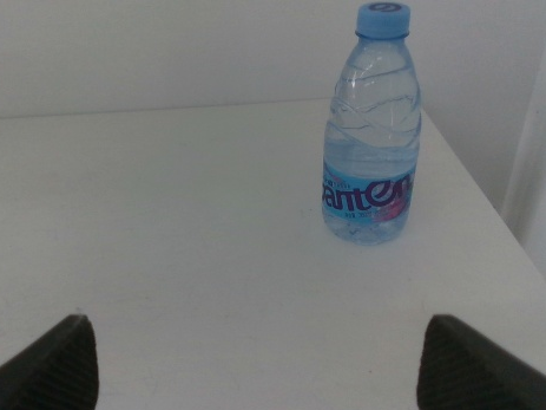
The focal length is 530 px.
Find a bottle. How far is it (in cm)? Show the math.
Location: (373, 130)
Endpoints: (329, 119), (420, 126)
Size in the image = sqrt((420 - 329)**2 + (126 - 119)**2) = 91 px
Actual size ~ 6.1 cm
Distance = focal length * actual size / size in the image = 530 * 6.1 / 91 = 35.5 cm
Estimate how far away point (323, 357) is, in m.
0.32
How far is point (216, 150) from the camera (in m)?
0.55
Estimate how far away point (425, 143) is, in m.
0.54
